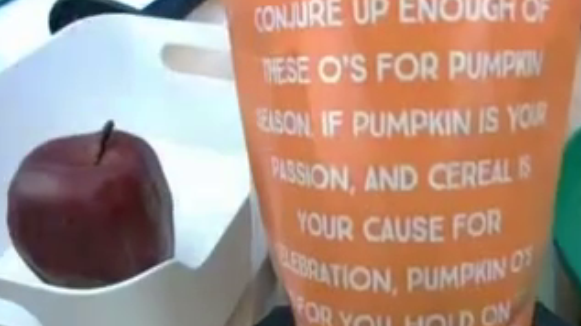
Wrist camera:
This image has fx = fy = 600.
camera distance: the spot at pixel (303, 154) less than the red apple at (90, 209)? yes
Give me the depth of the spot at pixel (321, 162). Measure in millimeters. Around 74 mm.
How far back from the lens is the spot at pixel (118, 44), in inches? I'd estimate 13.8 in.
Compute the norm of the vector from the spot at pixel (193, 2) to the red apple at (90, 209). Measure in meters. approx 0.397 m
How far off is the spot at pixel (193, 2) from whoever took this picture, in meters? About 0.588 m.
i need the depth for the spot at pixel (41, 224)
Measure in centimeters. I'd estimate 22.7 cm.
